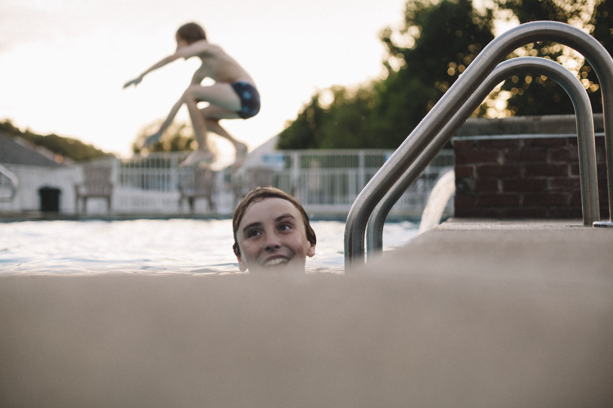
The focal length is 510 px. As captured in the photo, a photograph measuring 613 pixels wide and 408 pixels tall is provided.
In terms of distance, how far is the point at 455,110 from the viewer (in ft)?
4.55

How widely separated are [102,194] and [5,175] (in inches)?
258

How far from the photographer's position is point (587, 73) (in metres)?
5.91

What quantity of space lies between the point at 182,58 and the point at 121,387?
4.86m

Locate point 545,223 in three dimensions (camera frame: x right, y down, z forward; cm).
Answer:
(105, 9, 224)

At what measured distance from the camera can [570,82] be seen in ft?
6.05

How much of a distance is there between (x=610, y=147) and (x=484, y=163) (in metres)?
1.97

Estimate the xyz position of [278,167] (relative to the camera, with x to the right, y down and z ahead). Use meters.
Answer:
(-1.00, -1.31, 18.12)

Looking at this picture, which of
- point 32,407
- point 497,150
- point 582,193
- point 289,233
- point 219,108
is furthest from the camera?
point 219,108

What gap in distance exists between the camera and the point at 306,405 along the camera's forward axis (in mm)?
472

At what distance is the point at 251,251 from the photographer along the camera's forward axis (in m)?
2.27

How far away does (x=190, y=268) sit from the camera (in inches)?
169

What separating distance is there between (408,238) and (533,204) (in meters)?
4.03

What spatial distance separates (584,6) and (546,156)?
45.6ft

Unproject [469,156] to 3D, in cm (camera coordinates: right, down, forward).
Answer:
(110, -32, 343)

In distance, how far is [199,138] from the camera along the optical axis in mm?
5188

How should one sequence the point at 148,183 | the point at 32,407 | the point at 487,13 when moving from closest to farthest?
the point at 32,407, the point at 148,183, the point at 487,13

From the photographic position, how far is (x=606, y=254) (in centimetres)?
74

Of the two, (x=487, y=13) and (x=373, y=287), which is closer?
(x=373, y=287)

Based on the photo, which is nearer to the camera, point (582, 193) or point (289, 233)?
point (582, 193)

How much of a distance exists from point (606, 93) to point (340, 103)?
47.6m

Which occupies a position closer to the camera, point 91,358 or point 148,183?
point 91,358

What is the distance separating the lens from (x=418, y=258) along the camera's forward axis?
75cm
